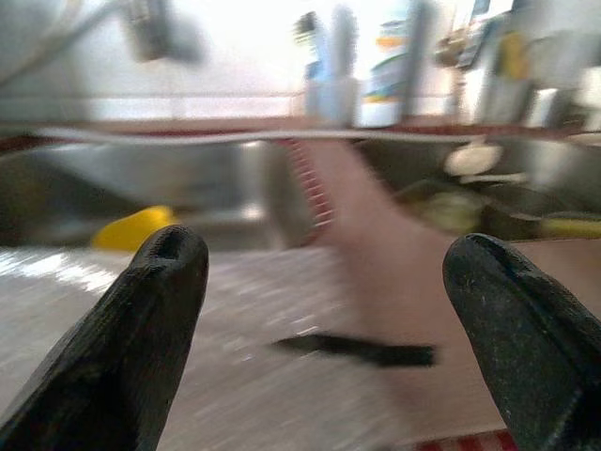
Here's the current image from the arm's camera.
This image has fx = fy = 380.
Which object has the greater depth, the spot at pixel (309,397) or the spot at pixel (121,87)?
The spot at pixel (121,87) is farther.
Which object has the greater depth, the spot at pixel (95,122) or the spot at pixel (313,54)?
The spot at pixel (95,122) is farther.
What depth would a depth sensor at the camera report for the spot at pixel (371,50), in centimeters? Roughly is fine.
I'd estimate 54 centimeters.
